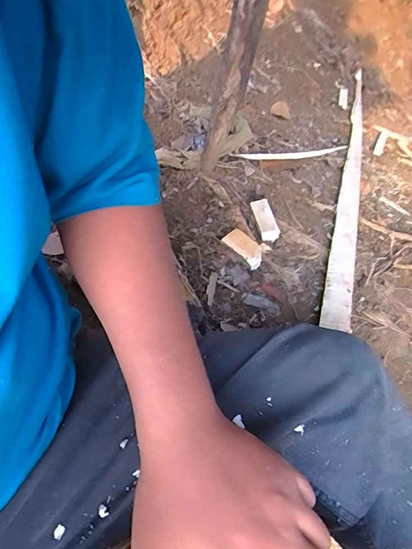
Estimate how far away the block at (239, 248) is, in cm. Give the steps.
Endpoints: (227, 234), (260, 264)
True span: about 8.8 cm
Span in the image = sqrt((260 - 227)^2 + (264 - 234)^2) = 45 px
Focal length: about 370 px
Depth = focal length * true span / span in the image = 370 * 8.8 / 45 = 72.4 cm
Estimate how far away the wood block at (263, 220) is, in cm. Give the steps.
Endpoints: (258, 200), (273, 242)
True span: about 9.4 cm
Span in the image = sqrt((273 - 258)^2 + (242 - 200)^2) = 45 px
Depth = focal length * true span / span in the image = 370 * 9.4 / 45 = 77.3 cm
